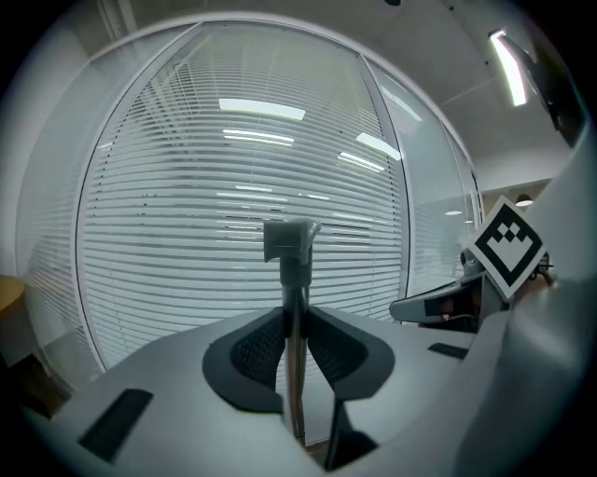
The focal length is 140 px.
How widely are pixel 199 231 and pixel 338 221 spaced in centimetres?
30.6

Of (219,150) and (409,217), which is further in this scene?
(409,217)

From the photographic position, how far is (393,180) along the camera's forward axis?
400 millimetres

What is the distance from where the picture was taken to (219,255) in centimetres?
25.4

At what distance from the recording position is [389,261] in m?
0.384

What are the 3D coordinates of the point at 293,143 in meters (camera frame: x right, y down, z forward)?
(-0.009, -0.234, 0.303)

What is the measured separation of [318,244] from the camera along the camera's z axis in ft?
1.034

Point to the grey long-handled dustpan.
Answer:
(294,266)

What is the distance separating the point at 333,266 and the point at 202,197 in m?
0.324

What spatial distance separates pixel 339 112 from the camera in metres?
0.348

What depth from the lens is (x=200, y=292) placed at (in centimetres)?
23.8

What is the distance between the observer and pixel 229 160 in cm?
26.1

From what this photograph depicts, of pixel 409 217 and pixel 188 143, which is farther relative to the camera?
pixel 409 217

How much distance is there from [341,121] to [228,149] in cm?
34.6

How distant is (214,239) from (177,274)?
105 mm

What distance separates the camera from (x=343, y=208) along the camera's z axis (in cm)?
33.8

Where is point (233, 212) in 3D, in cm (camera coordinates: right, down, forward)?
(-12.6, -5.2, 26.4)

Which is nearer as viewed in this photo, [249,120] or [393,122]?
[249,120]
